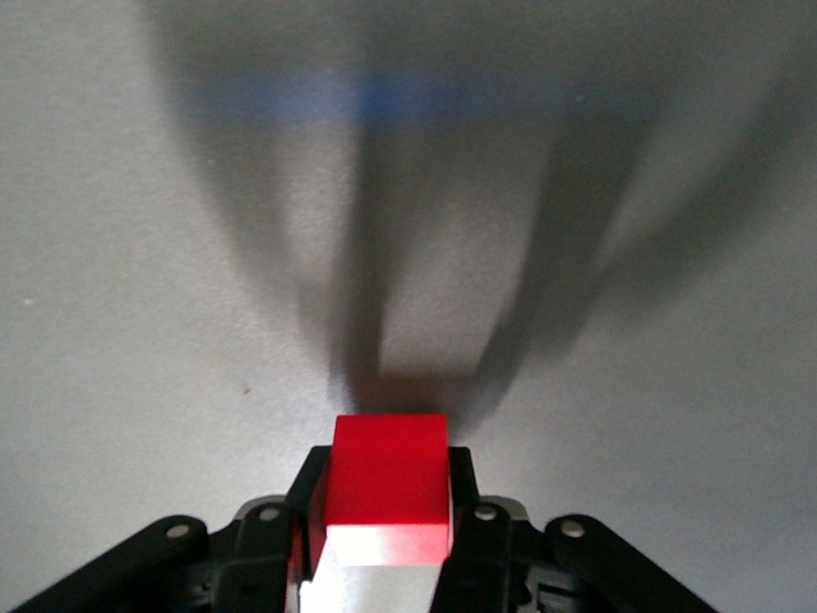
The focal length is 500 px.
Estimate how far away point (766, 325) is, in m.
0.134
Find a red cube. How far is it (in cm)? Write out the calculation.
Pixel: (387, 511)
Edges: (387, 415), (387, 565)
Size in the image = 565 - 415 = 150 px
Physical size ≈ 4.2 cm
Depth = focal length * physical size / size in the image = 500 * 4.2 / 150 = 14.0 cm
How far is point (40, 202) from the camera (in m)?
0.116
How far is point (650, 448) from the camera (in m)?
0.172
